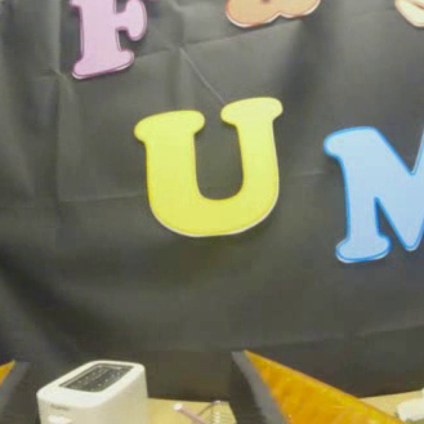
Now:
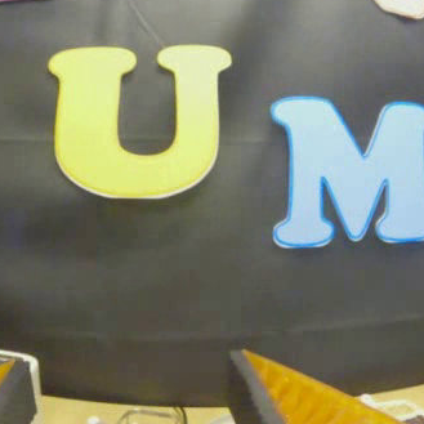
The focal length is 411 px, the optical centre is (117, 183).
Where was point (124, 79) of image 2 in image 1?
[196, 137]
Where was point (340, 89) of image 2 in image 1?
[385, 113]
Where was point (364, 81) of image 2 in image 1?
[406, 102]
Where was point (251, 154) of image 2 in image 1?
[311, 185]
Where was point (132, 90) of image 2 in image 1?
[203, 146]
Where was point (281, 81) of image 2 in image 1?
[330, 116]
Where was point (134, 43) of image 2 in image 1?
[200, 103]
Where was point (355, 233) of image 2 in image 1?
[410, 244]
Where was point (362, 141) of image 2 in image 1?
[409, 159]
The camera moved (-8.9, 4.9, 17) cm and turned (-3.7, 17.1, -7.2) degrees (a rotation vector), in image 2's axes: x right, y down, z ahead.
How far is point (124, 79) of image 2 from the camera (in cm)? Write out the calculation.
In image 1: (196, 137)
Lens distortion: too large to triangulate
Depth ~ 77.3 cm
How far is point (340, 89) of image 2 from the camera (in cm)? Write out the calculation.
In image 1: (385, 113)
Lens distortion: too large to triangulate
Depth ~ 72.2 cm
